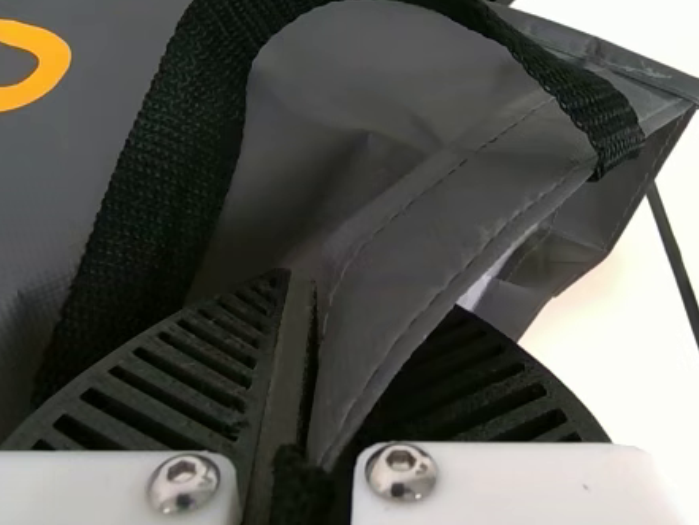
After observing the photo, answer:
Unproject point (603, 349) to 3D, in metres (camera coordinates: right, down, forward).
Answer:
(0.189, 0.065, 0.456)

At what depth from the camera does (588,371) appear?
44.3 cm

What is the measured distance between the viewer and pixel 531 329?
0.434m

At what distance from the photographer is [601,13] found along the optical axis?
0.487 m

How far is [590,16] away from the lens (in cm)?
48.9

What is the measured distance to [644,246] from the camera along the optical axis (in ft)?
1.684

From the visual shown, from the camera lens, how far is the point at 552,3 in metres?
0.463

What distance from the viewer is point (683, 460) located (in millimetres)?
456

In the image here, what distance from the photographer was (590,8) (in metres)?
0.477

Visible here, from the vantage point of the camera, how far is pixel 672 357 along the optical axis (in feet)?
1.587
